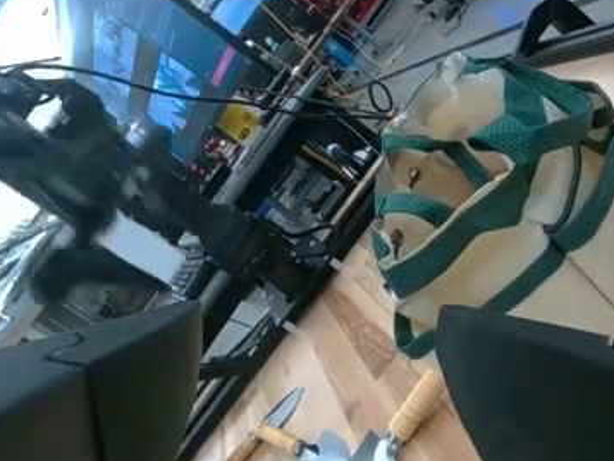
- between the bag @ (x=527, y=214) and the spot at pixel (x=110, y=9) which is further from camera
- The spot at pixel (x=110, y=9) is more distant.
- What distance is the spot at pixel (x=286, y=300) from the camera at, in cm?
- The depth is 79.5 cm.
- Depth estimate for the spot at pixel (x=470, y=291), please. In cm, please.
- About 24.1 cm from the camera.
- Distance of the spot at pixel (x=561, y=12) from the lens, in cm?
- Looks like 61.7 cm.
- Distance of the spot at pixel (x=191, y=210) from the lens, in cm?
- Its depth is about 71.4 cm.
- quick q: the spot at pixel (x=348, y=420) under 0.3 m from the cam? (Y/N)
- N
